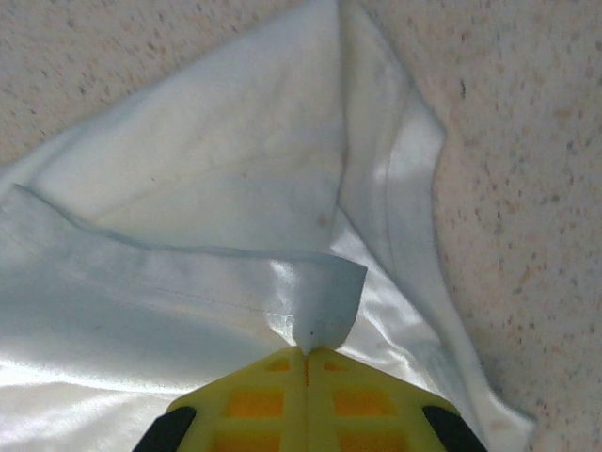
Q1. Which one's further back, the spot at pixel (427, 128) or the spot at pixel (37, 292)?
A. the spot at pixel (427, 128)
B. the spot at pixel (37, 292)
A1. B

Q2. So how far away from us is the spot at pixel (165, 314) in this picture?
A. 20 centimeters
B. 12 centimeters
A2. A

Q3. In terms of depth, which comes first from the camera: the spot at pixel (320, 375) or the spot at pixel (73, 106)?
A. the spot at pixel (320, 375)
B. the spot at pixel (73, 106)
A3. A

